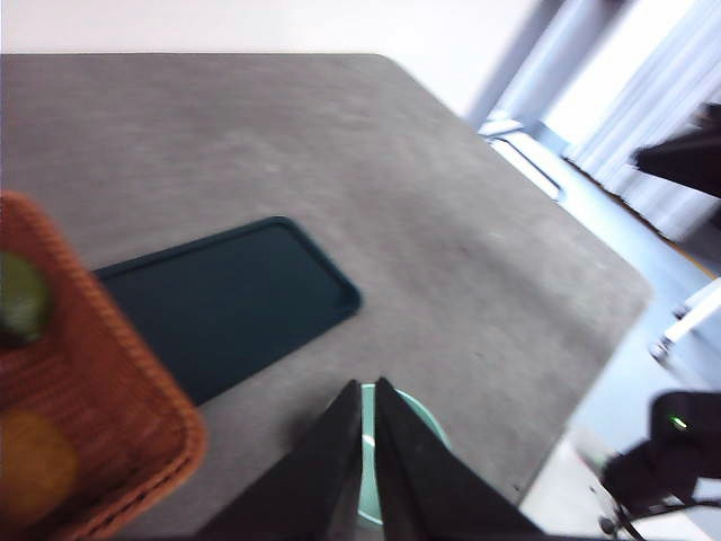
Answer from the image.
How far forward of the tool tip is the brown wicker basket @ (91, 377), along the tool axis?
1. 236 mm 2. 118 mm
1
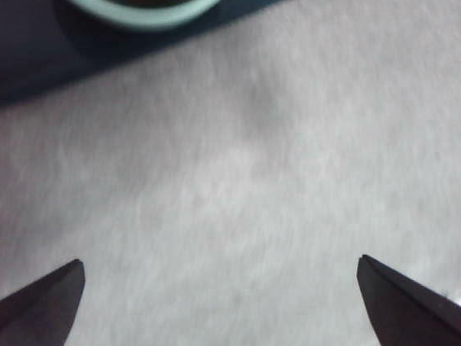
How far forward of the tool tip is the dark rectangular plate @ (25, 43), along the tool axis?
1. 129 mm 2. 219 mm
1
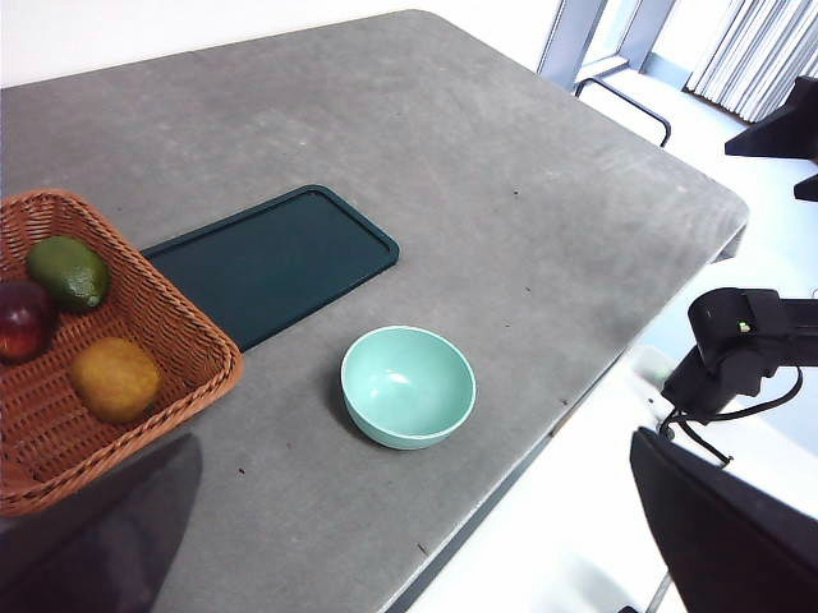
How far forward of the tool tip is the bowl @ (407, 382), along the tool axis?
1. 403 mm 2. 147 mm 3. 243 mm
1
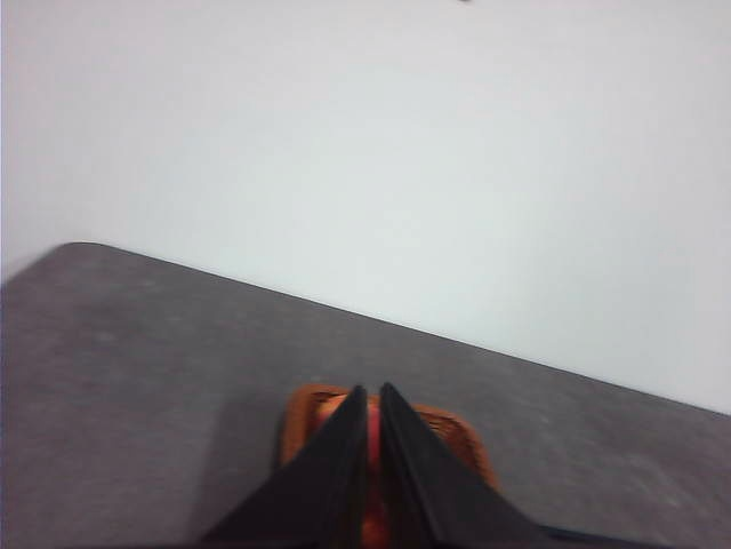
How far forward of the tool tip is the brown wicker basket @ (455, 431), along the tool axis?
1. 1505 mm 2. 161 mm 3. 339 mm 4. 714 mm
3
